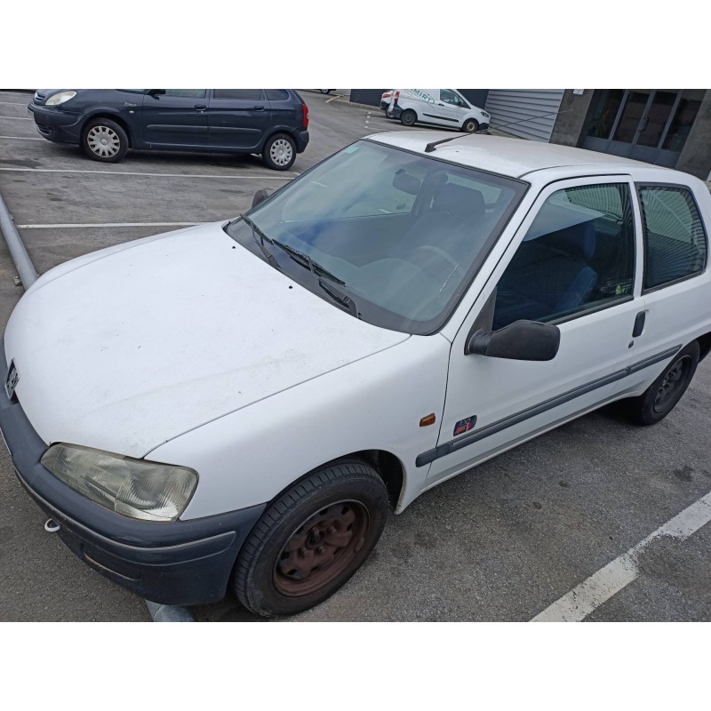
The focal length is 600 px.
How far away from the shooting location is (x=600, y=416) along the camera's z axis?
14.3ft

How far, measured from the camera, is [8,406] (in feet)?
7.48

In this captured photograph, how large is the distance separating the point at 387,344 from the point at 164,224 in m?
5.07

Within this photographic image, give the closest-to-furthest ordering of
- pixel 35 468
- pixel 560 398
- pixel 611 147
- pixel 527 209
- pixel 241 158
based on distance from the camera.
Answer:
1. pixel 35 468
2. pixel 527 209
3. pixel 560 398
4. pixel 241 158
5. pixel 611 147

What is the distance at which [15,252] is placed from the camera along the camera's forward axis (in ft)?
16.2

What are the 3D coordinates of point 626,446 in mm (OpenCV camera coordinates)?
(1819, 612, 4008)

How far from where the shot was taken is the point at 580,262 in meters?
3.00

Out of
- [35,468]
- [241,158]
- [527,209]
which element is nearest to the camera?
[35,468]

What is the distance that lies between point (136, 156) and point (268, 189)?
2371mm

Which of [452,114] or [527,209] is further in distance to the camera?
[452,114]

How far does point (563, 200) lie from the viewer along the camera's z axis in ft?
9.24

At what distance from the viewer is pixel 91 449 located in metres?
1.93

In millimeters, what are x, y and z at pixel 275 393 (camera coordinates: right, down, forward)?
(-276, 130, 2047)

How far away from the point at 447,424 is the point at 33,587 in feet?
5.91

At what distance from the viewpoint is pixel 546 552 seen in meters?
2.98

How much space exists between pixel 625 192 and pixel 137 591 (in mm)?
2964

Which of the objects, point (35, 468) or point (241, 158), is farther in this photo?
point (241, 158)

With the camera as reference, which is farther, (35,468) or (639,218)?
(639,218)

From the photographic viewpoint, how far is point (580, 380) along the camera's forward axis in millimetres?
3125

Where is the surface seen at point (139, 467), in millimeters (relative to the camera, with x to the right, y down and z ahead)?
(-683, 352, 1882)

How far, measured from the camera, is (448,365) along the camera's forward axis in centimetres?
240

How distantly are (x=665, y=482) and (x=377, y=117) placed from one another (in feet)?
67.4

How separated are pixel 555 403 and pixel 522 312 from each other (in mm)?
642
